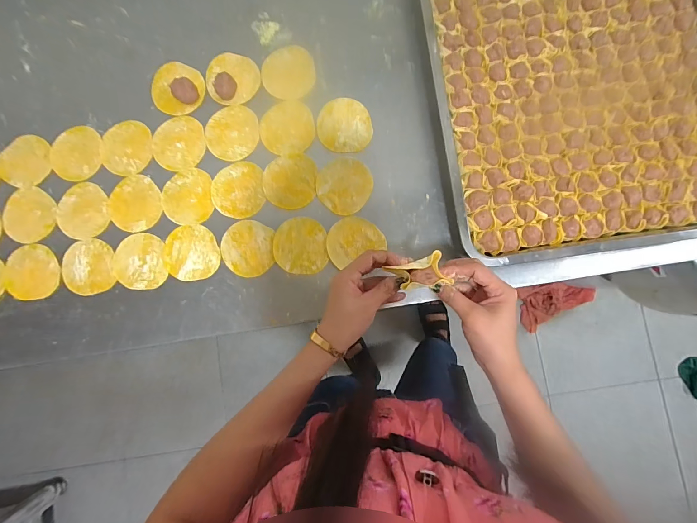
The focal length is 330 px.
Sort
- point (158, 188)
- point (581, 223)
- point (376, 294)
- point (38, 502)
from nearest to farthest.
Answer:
point (376, 294)
point (581, 223)
point (158, 188)
point (38, 502)

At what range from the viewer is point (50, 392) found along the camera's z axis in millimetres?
1296

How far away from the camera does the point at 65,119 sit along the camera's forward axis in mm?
514

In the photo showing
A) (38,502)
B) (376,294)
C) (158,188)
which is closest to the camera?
(376,294)

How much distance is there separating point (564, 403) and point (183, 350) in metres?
1.423

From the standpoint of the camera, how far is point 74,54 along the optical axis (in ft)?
1.699

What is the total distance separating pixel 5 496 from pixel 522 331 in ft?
6.420

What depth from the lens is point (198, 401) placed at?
1.255 m

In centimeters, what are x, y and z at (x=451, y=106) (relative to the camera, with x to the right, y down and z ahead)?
(14.2, -21.4, 45.8)

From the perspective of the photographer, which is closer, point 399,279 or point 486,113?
point 399,279

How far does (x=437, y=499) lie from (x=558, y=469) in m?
0.161

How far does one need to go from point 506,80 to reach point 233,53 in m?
0.402

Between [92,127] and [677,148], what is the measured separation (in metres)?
0.834

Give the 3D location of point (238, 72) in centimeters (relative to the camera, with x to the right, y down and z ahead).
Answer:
(-16.6, -28.6, 50.1)

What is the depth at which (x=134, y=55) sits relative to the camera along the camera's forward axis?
0.521 metres

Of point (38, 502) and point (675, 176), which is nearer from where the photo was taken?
point (675, 176)

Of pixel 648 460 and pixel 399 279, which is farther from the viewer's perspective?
pixel 648 460

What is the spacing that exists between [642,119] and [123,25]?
0.774 metres

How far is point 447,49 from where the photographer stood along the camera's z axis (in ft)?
1.527

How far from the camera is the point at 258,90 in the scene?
1.651 ft

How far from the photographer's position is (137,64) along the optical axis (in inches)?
20.46

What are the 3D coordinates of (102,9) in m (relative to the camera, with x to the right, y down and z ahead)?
(-0.382, -0.391, 0.514)

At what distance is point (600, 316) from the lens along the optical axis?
1222mm
